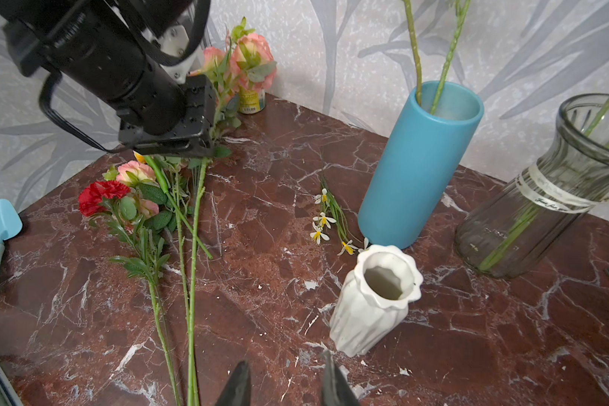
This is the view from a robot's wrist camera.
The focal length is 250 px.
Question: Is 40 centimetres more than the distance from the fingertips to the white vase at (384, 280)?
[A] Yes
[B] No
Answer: A

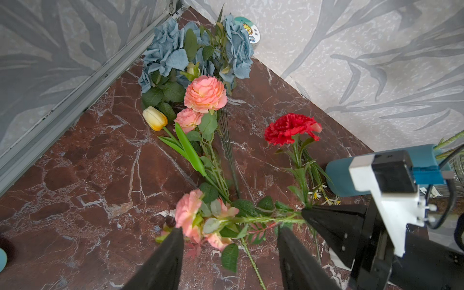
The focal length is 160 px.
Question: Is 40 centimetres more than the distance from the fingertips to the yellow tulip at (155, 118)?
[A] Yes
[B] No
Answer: A

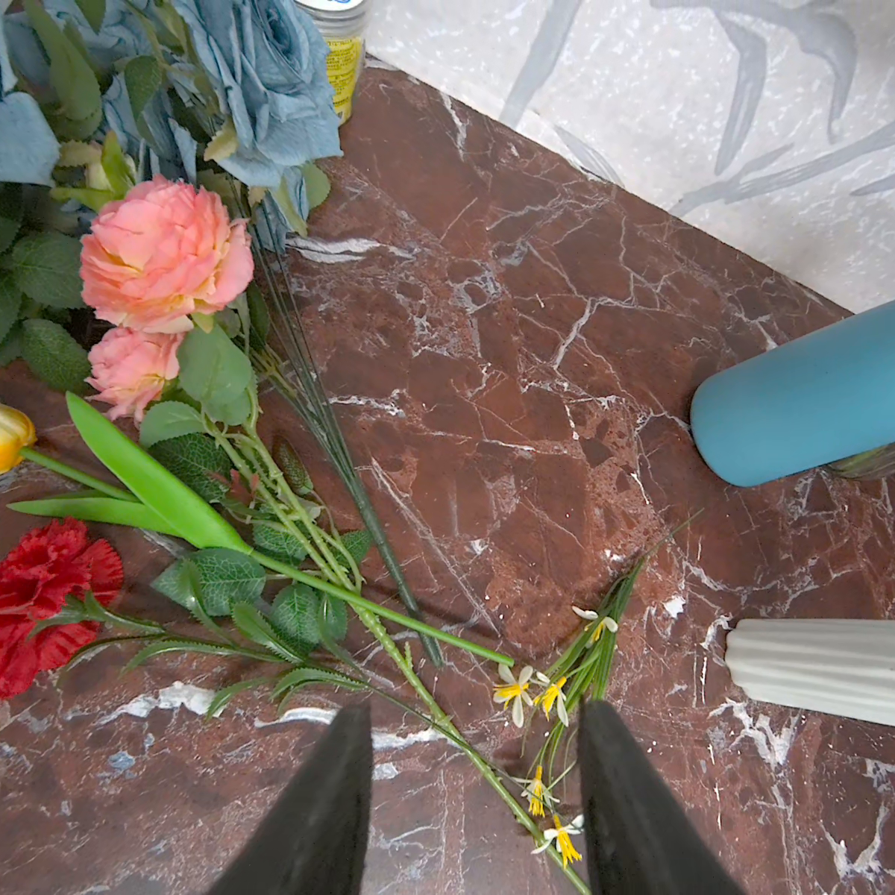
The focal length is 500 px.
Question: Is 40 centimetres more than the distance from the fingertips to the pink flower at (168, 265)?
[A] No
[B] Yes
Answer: B

